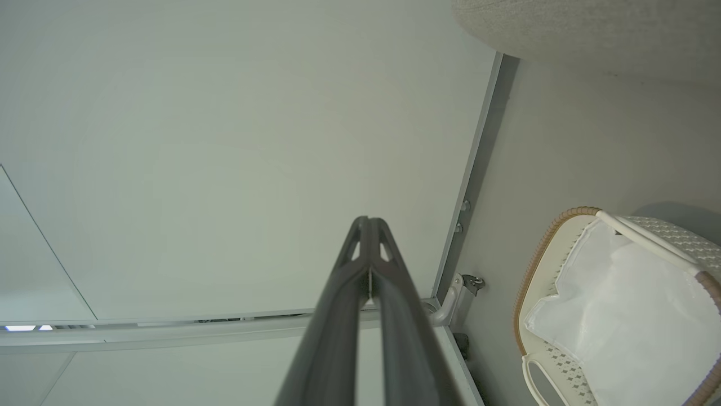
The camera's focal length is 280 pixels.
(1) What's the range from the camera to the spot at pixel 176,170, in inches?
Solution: Its depth is about 28.4 inches.
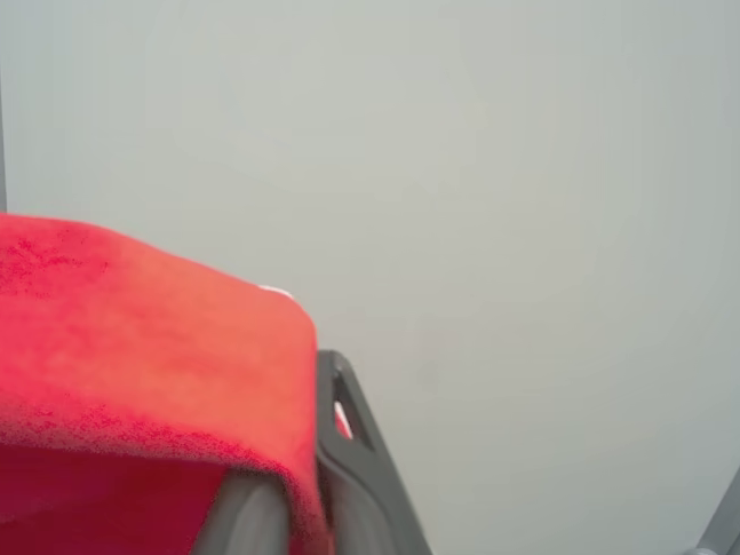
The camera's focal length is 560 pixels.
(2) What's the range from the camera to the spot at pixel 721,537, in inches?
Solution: Its depth is about 26.2 inches.
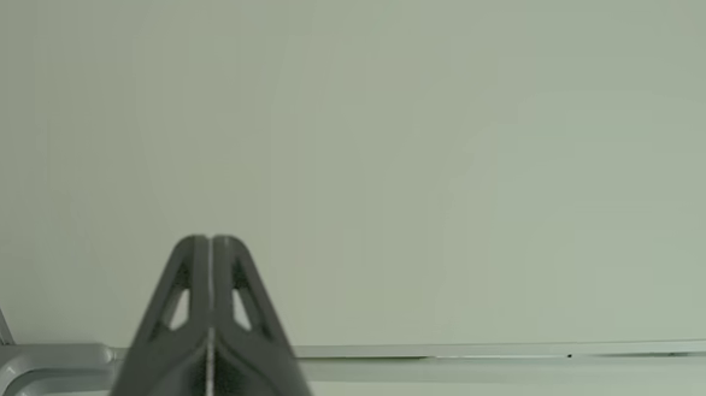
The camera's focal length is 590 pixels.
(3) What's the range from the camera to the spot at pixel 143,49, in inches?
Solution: Its depth is about 26.9 inches.
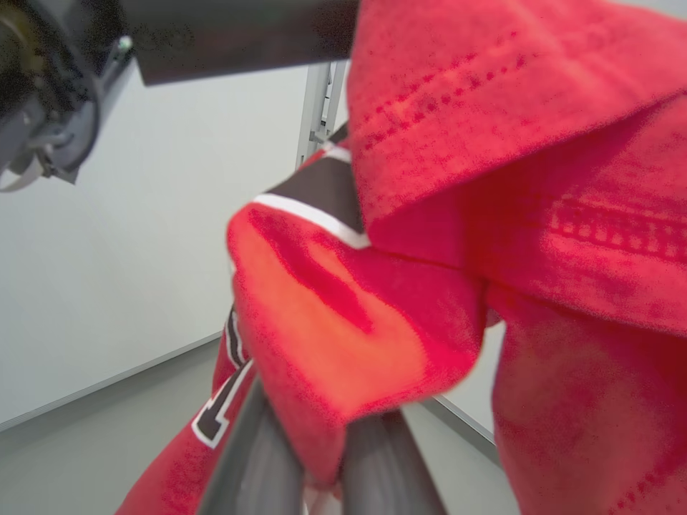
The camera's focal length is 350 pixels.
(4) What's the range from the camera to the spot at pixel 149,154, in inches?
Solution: Its depth is about 19.9 inches.
